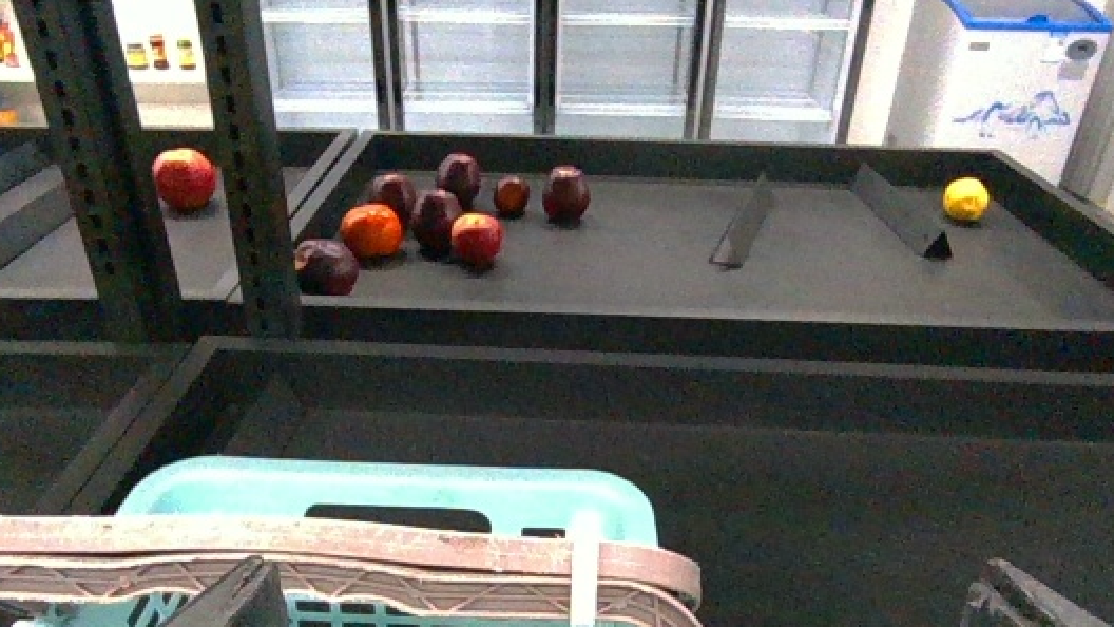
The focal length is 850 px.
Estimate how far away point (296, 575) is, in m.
0.287
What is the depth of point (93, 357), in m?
0.865
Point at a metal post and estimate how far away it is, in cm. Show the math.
Pixel: (235, 11)
Opposite edges: (214, 116), (273, 108)
Span in the image = √((273 - 214)² + (116 - 108)²) = 60 px
True span ≈ 5.3 cm
Depth = focal length · true span / span in the image = 850 · 5.3 / 60 = 75.1 cm
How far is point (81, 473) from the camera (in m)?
0.683
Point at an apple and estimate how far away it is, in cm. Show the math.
Pixel: (479, 237)
Opposite edges: (477, 214), (477, 267)
Span in the image = 267 - 214 = 53 px
True span ≈ 7.4 cm
Depth = focal length · true span / span in the image = 850 · 7.4 / 53 = 118.7 cm
